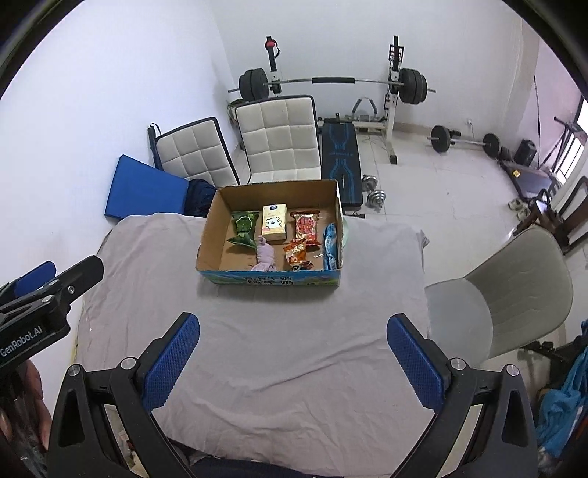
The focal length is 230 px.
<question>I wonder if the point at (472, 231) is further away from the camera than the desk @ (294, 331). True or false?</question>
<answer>True.</answer>
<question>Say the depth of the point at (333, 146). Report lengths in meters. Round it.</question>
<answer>1.63 meters.</answer>
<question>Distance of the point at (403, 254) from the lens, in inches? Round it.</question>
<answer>22 inches.</answer>
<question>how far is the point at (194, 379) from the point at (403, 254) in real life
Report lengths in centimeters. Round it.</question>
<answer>62 centimeters.</answer>
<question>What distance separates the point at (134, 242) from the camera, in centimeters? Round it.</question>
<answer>68 centimeters.</answer>
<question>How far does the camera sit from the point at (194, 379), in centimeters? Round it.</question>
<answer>45 centimeters.</answer>
